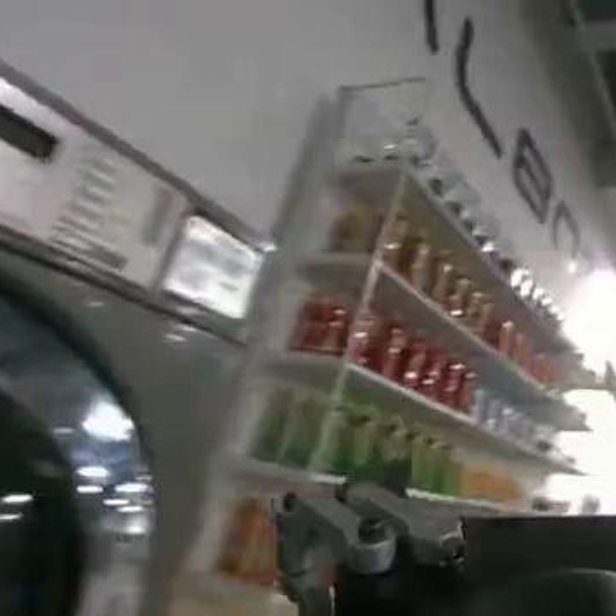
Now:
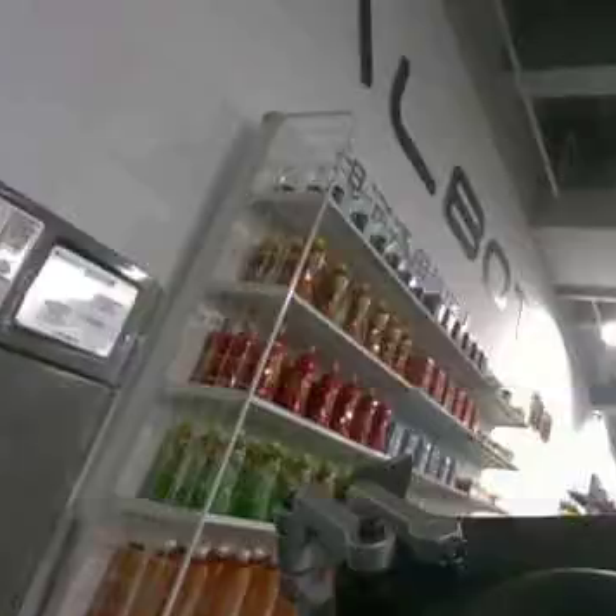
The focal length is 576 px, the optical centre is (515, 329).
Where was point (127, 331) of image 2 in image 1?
[253, 294]
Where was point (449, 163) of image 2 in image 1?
[514, 125]
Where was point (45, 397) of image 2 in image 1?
[193, 356]
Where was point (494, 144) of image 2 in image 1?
[559, 103]
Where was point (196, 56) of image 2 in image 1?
[275, 34]
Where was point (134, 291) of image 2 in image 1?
[256, 256]
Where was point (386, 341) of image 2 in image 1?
[465, 306]
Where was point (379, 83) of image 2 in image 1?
[445, 47]
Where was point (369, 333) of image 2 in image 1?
[449, 298]
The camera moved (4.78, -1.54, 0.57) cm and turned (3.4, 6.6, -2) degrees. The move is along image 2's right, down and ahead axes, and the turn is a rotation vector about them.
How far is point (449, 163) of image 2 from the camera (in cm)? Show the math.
Same point in image 1: (514, 125)
Lens distortion: small
With the camera's turn undone = (514, 125) rotated by (-3.4, -6.6, 2) degrees = (454, 161)
Shift in x = 454 - 449 = 5 px, too small to triangulate
Depth by eye ~ 341.4 cm
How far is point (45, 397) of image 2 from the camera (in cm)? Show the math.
Same point in image 1: (193, 356)
Lens distortion: too large to triangulate
Depth by eye ~ 54.3 cm
